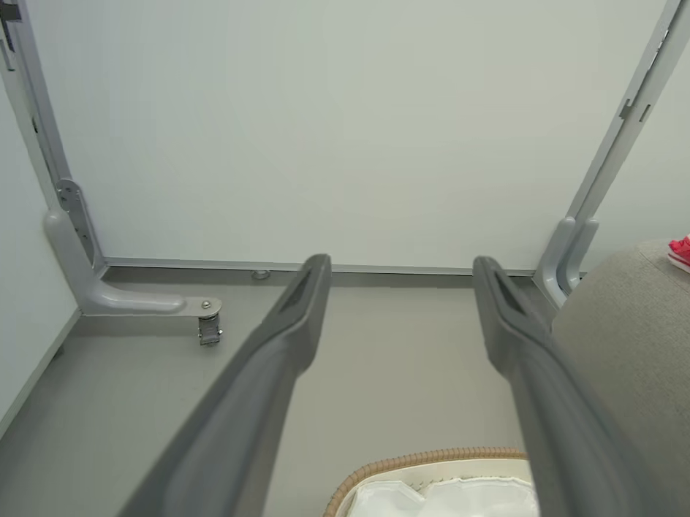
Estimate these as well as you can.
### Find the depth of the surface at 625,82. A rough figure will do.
~0.58 m

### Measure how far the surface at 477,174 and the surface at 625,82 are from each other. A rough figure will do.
~0.32 m

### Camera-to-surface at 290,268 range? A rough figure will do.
~0.77 m

